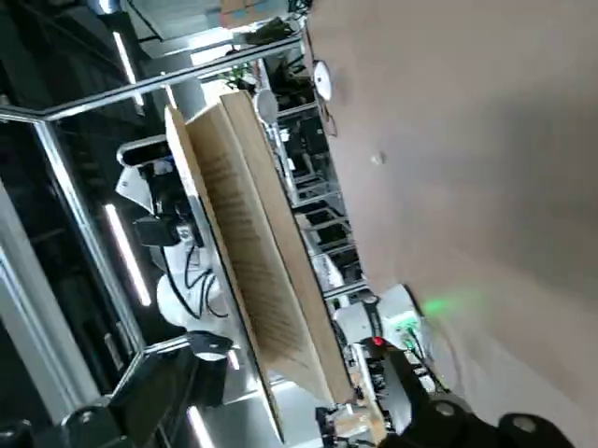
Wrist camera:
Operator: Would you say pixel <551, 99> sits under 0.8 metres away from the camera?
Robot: Yes
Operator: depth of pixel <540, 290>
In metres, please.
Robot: Approximately 0.499 metres
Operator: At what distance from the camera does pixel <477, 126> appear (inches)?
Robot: Approximately 21.0 inches
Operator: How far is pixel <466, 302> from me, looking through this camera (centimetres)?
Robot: Approximately 74.0 centimetres
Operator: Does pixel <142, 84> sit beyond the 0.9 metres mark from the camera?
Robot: Yes
